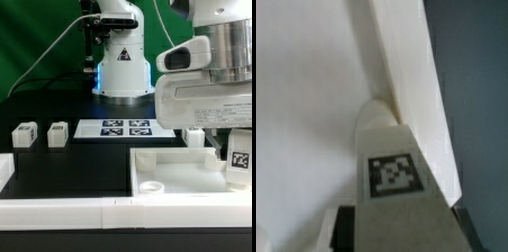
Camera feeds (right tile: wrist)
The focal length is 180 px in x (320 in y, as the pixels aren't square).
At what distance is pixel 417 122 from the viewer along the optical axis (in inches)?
4.48

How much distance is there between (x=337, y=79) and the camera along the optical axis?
0.411 feet

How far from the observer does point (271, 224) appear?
13.6 centimetres

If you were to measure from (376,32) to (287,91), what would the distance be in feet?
0.216

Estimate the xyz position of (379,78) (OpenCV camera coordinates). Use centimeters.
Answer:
(-0.3, -1.9, 12.9)

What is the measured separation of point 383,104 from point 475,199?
10.8 cm

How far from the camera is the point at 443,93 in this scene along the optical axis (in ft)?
0.477

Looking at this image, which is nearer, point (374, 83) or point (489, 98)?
point (374, 83)

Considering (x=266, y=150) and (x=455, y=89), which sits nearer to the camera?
(x=266, y=150)

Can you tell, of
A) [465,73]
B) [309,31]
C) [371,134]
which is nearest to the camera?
[371,134]

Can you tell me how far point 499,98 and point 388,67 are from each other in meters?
0.107

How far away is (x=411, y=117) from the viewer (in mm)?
113

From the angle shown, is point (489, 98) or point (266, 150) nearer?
point (266, 150)

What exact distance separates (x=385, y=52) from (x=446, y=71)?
0.206ft

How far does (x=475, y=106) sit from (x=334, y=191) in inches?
4.88

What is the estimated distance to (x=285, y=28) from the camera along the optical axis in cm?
11.6

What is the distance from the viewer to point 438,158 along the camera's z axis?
121mm

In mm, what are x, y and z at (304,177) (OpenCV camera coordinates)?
(-59, 22, 133)

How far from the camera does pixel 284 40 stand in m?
0.117

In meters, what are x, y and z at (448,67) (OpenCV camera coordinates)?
(0.052, -0.025, 0.143)

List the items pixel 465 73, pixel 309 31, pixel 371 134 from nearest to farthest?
pixel 371 134
pixel 309 31
pixel 465 73

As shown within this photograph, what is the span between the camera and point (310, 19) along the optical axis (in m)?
0.117
